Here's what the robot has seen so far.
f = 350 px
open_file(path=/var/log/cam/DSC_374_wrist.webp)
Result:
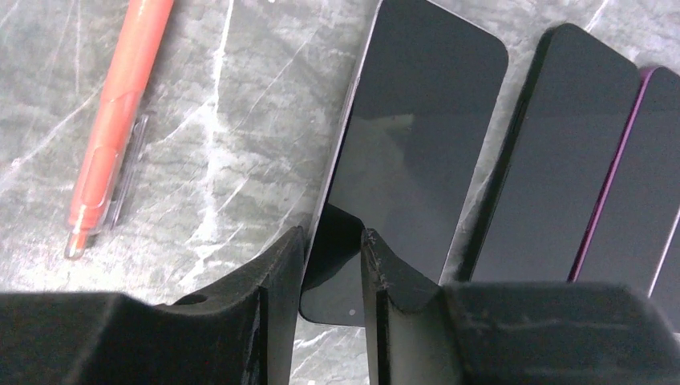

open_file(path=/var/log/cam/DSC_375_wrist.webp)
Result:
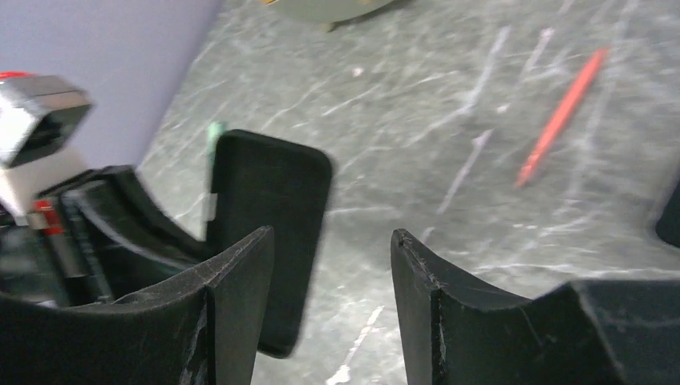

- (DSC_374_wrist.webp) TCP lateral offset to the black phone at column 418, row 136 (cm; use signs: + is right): 4
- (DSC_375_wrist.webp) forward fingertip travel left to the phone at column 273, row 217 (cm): 4
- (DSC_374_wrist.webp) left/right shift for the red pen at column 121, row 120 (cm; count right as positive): -7
